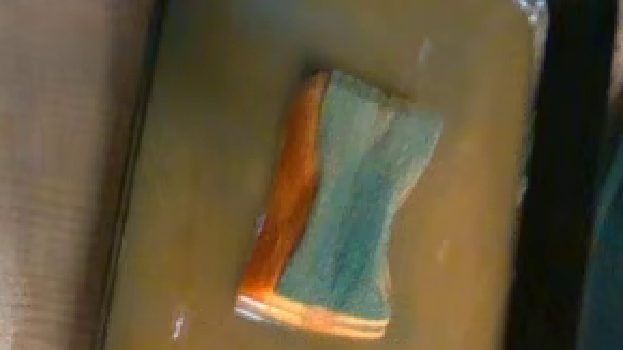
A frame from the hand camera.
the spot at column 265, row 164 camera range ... 11.6 inches
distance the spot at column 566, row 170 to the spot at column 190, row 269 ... 6.8 inches
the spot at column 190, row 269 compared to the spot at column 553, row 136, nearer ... the spot at column 190, row 269
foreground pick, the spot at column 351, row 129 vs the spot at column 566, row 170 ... the spot at column 351, row 129
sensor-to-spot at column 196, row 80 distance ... 11.4 inches
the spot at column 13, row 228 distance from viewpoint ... 10.0 inches
